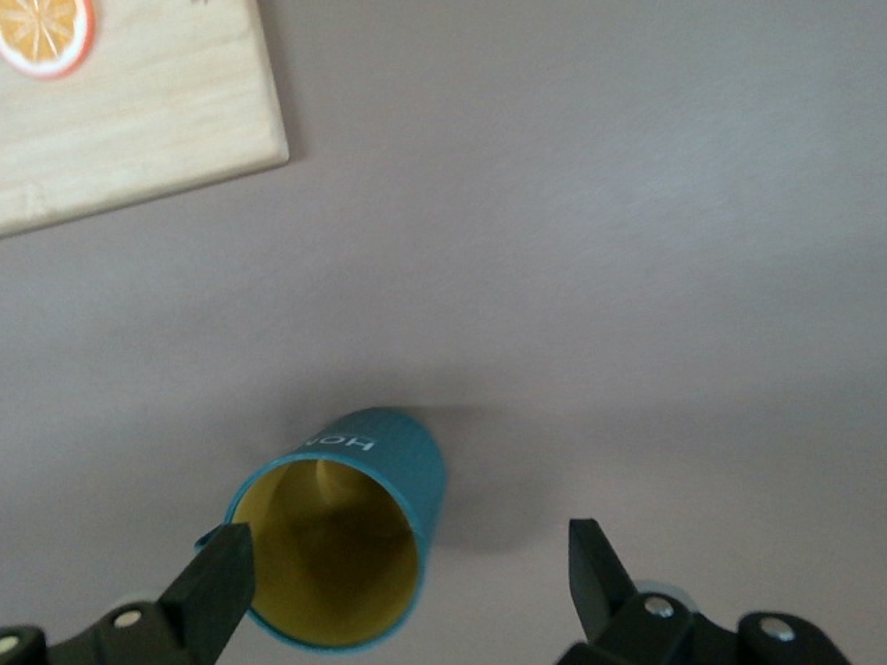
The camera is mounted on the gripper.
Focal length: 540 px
Per the end effector's camera, does it need to go up or down to point at the cup at pixel (338, 547)? Format: JSON
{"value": "down"}
how far in front of the tool tip is the cup at pixel (338, 547), along the approach
In centimeters, please. Format: JSON
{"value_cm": 10.5}
Check whether the cup at pixel (338, 547) lies right of the TCP. Format: JSON
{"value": false}
